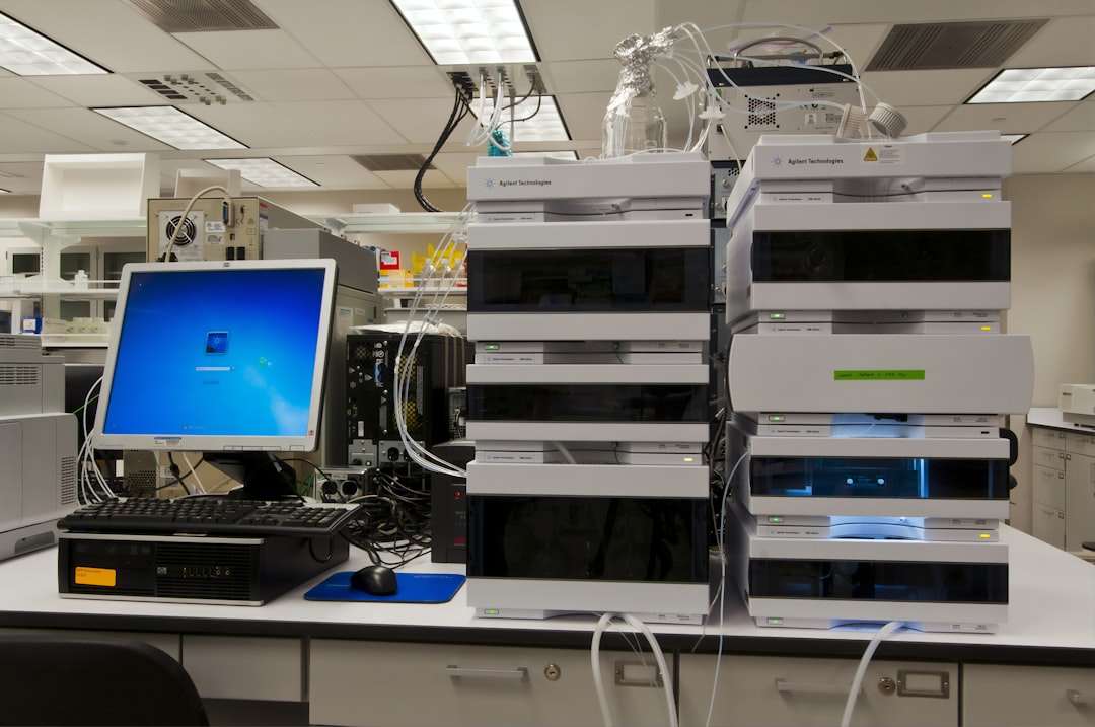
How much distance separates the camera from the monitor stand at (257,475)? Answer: 1.504 meters or so.
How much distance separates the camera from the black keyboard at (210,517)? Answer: 1.195 meters or so.
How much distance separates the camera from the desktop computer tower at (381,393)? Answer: 1.550 meters or so.
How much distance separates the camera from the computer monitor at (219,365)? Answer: 1.407 meters or so.
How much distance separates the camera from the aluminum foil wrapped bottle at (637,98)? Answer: 1.332 meters or so.
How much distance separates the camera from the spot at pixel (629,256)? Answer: 1.095 meters or so.
